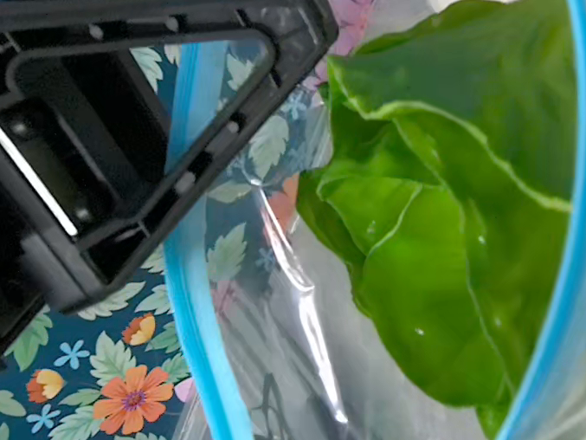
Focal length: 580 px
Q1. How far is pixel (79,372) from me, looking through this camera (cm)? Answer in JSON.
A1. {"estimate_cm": 75.0}

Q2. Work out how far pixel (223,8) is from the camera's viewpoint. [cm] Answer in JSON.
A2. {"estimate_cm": 14.7}

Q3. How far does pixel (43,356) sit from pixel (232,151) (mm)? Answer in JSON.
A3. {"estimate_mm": 635}

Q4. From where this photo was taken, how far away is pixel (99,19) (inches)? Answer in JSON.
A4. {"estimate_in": 5.6}

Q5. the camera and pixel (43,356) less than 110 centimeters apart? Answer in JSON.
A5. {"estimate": true}

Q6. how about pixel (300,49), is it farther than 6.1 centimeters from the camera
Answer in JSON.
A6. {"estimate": true}

